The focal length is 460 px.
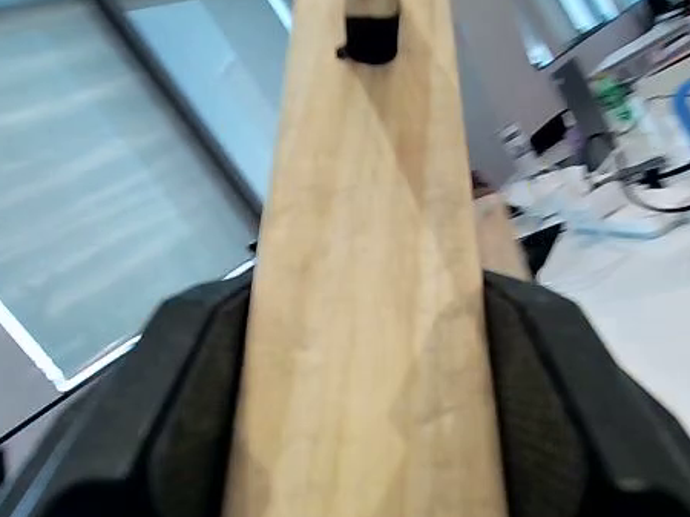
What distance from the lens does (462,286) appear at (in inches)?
3.25

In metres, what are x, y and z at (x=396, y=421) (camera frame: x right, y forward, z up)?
(0.008, 0.073, -0.026)

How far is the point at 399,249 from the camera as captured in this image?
0.283 ft

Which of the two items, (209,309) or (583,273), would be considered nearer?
(209,309)

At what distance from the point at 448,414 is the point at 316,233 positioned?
0.131ft

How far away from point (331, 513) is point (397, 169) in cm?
6.2

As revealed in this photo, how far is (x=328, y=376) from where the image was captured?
7.7cm

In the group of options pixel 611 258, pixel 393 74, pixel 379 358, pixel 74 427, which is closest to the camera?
pixel 74 427

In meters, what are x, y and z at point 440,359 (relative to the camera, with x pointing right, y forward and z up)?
(0.016, 0.077, -0.017)

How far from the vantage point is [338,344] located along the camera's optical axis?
7.9 centimetres

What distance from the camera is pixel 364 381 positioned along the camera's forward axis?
0.249 ft

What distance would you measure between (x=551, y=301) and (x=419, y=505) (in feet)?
0.123

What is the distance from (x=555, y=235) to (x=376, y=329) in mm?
839

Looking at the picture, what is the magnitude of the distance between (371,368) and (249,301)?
0.026 meters

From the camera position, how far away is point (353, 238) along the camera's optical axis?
0.088 m

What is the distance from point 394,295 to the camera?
0.082 metres

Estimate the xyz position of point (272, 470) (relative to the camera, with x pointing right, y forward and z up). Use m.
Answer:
(-0.011, 0.071, -0.032)

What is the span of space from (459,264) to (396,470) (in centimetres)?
3.7

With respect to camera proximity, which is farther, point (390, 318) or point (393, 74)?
point (393, 74)

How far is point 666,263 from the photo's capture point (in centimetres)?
53.8

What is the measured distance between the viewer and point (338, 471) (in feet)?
0.230

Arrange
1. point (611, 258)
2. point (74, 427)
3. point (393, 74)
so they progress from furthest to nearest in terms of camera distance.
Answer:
point (611, 258) > point (393, 74) > point (74, 427)

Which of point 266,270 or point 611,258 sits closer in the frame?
point 266,270
